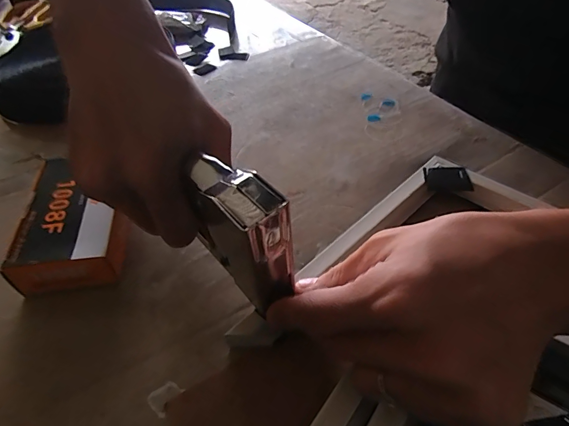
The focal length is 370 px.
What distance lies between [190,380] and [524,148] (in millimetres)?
298

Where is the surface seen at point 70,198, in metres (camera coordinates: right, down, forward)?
(-0.145, -0.010, 0.247)

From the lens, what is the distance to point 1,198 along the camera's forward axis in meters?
0.293

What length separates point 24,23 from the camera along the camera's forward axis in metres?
0.541

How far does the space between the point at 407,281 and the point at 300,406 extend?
0.302ft

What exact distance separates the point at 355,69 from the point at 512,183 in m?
0.203

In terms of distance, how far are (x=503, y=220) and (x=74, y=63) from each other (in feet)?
0.707

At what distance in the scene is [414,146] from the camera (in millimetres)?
316

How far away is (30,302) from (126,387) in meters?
0.094

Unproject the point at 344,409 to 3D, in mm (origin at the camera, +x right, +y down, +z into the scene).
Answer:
(26, 86, 162)

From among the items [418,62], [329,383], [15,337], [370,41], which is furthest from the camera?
[370,41]

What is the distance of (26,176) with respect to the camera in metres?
0.311

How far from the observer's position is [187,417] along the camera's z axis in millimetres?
180

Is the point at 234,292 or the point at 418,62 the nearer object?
the point at 234,292

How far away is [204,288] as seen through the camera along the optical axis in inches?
9.21

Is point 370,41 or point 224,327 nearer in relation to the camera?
point 224,327

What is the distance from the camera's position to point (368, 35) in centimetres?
236.2

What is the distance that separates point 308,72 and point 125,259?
0.277m

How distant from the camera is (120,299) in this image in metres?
0.231

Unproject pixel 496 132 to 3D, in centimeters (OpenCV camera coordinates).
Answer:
(17.7, -6.7, 31.9)

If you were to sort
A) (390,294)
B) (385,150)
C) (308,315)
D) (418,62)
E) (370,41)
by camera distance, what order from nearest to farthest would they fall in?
(390,294)
(308,315)
(385,150)
(418,62)
(370,41)

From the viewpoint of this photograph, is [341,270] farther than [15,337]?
No

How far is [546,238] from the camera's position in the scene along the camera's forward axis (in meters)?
0.149
